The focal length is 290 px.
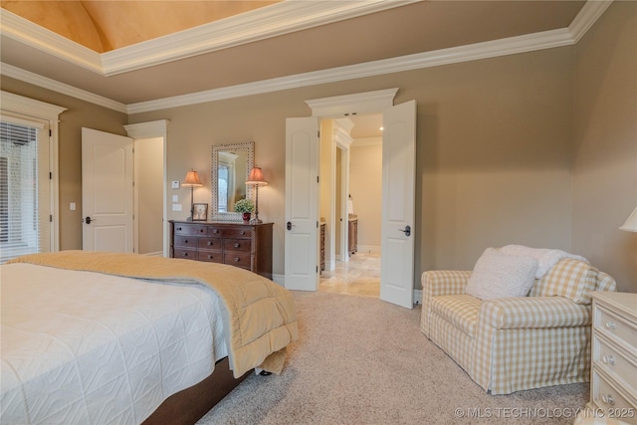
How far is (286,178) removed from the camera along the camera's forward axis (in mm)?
3896

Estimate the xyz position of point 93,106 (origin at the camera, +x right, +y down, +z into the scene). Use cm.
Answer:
(-348, -164, 454)

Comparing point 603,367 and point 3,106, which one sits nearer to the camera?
point 603,367

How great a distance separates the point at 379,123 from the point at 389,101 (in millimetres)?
2473

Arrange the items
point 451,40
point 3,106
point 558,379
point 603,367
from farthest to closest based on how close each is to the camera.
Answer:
point 3,106
point 451,40
point 558,379
point 603,367

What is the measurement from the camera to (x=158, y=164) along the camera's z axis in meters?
5.81

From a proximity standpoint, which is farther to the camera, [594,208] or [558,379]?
[594,208]

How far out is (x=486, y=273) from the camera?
7.23 feet

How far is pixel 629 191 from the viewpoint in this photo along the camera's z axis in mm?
2082

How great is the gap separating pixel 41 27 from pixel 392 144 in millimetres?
3970

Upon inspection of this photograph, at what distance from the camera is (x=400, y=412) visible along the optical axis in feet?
5.30

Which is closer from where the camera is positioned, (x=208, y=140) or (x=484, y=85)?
(x=484, y=85)

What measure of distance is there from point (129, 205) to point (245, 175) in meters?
2.26

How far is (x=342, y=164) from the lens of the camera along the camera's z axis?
19.8ft

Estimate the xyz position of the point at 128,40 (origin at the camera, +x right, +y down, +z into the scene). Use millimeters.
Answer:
(-2395, -2175, 3717)

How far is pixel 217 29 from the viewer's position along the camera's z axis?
311 centimetres

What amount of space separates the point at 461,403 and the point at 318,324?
1.35 metres

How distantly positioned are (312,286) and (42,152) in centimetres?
400

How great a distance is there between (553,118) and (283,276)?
11.6ft

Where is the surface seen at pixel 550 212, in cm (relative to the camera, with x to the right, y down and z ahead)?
(232, 0, 294)

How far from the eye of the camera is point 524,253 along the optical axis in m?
2.26

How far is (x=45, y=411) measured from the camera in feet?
2.71

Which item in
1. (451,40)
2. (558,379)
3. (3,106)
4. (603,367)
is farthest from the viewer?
(3,106)
